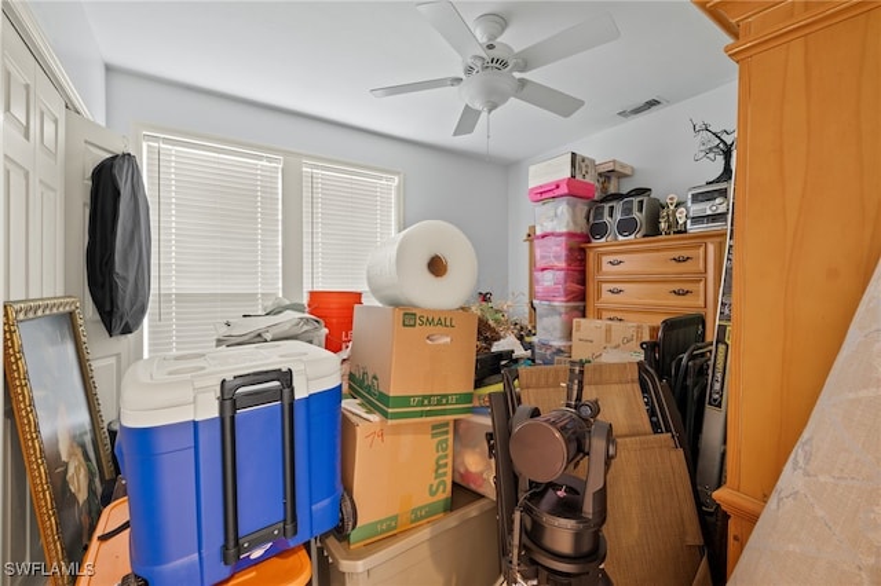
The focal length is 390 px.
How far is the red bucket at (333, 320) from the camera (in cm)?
197.5
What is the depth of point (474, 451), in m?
1.26
